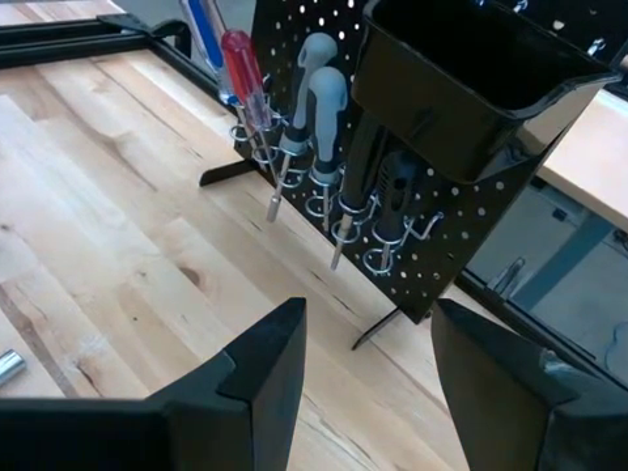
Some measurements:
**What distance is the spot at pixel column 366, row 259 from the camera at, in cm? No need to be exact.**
39 cm

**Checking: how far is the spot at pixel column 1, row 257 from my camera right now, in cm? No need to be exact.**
37 cm

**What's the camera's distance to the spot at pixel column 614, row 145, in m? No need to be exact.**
1.02 m

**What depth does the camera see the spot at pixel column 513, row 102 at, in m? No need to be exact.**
0.25 m

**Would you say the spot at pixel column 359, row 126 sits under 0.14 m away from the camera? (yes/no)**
No

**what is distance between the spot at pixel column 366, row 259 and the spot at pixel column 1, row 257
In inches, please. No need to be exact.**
13 in

